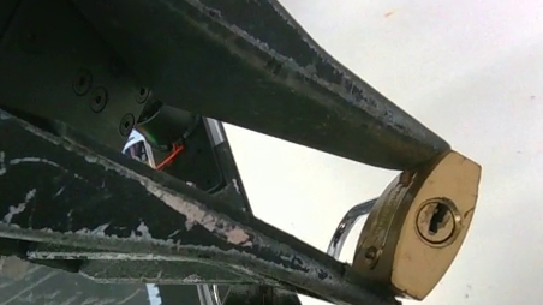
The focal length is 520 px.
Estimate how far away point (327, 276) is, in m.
0.101
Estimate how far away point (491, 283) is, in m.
0.407
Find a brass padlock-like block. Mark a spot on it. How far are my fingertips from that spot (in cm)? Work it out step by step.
Where the fingertips would meet: pixel (263, 278), depth ≈ 15.0 cm
Brass padlock-like block: pixel (422, 213), depth ≈ 10.1 cm
Ahead = object depth - fingertip depth = 10.1 - 15.0 = -4.9 cm
Right of the fingertips ≈ 3.1 cm
Down from the fingertips ≈ -1.8 cm
Straight-line distance = √(ahead² + right² + down²) = √((-4.9)² + 3.1² + (-1.8)²) = 6.1 cm
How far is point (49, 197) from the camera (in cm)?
7.5
